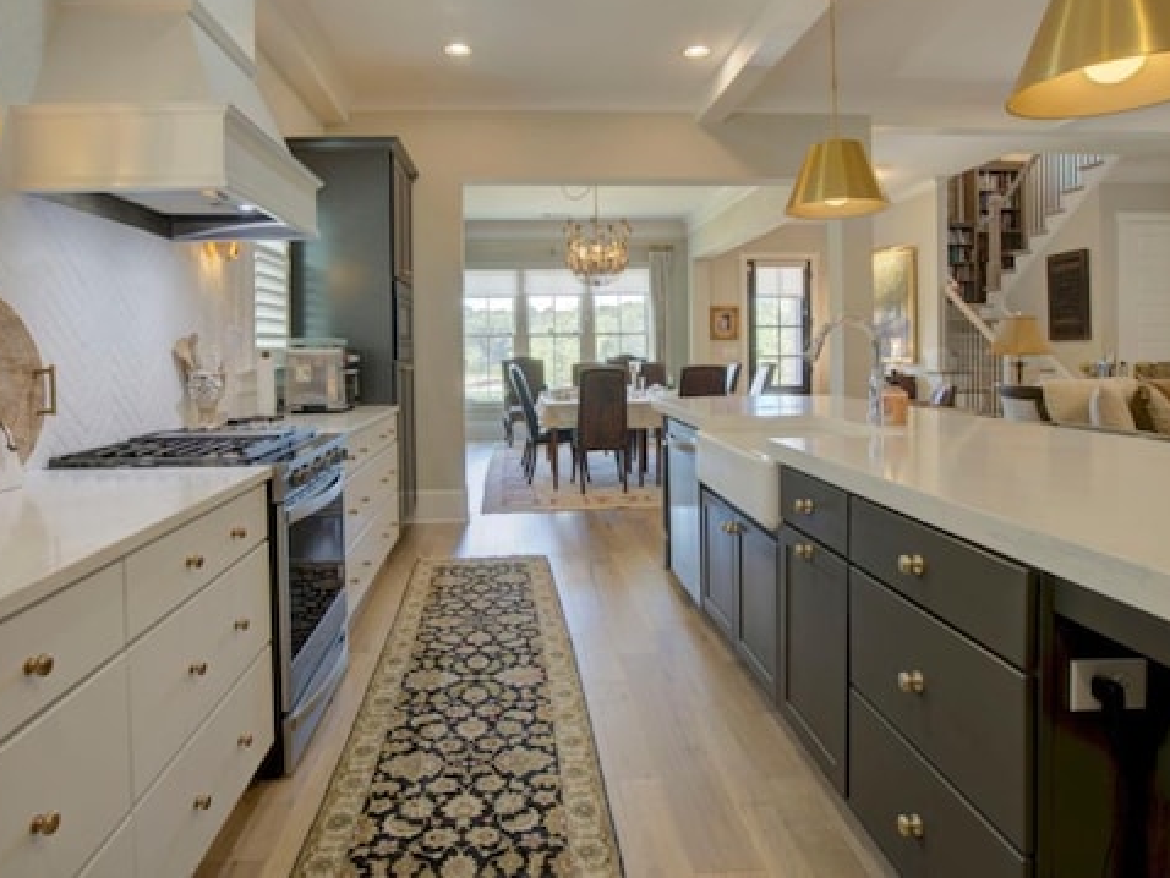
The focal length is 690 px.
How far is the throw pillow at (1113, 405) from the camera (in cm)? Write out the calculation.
Endpoints: (1089, 410), (1131, 410)
True size ~ 24.3 cm
Size in pixels = 1131 - 1089 = 42 px
Distance from the camera = focal length * true size / size in pixels = 690 * 24.3 / 42 = 399.2 cm
